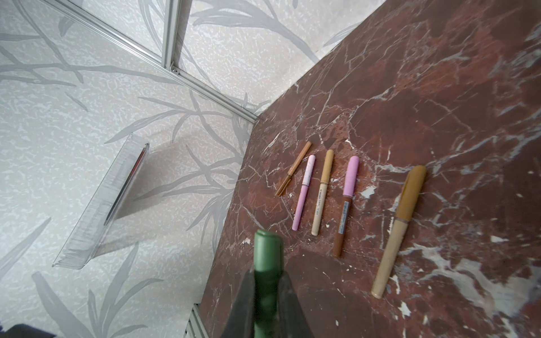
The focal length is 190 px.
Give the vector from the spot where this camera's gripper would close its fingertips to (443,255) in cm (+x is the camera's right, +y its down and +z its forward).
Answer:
(16.5, 2.2, 7.9)

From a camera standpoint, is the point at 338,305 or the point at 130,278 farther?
the point at 130,278

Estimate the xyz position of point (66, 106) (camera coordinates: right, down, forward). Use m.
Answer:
(-0.607, -0.185, 0.584)

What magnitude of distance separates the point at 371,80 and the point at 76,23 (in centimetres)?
91.3

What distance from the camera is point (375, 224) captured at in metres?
0.24

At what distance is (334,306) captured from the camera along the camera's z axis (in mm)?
242

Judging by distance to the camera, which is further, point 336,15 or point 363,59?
point 336,15

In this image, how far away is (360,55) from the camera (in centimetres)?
37.6

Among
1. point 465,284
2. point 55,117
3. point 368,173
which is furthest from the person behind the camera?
point 55,117

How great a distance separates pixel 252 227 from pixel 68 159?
22.98 inches

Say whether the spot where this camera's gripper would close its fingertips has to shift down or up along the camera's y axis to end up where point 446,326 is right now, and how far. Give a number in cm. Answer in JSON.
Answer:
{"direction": "down", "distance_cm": 7.0}

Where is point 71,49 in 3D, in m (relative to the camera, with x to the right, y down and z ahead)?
(-0.618, -0.367, 0.611)

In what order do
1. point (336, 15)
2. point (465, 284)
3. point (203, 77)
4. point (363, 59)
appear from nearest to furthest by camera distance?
point (465, 284) < point (363, 59) < point (336, 15) < point (203, 77)

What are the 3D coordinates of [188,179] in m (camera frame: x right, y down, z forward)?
(-0.286, 0.032, 0.728)

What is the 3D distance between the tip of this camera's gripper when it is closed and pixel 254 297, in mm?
19

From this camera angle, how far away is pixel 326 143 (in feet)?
1.22

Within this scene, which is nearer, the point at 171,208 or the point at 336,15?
the point at 336,15

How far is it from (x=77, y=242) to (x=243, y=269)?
42.2cm

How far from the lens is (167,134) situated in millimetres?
715

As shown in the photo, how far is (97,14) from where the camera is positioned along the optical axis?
0.62 meters

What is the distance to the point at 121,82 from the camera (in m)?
0.67

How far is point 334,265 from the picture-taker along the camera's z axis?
0.859 feet

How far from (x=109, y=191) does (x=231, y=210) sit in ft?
1.18

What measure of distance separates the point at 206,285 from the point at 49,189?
528mm

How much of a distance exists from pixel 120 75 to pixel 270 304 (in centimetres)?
85.6

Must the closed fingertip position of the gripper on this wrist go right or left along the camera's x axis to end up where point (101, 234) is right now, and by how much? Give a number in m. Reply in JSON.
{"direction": "left", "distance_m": 0.436}

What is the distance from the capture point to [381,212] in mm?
235
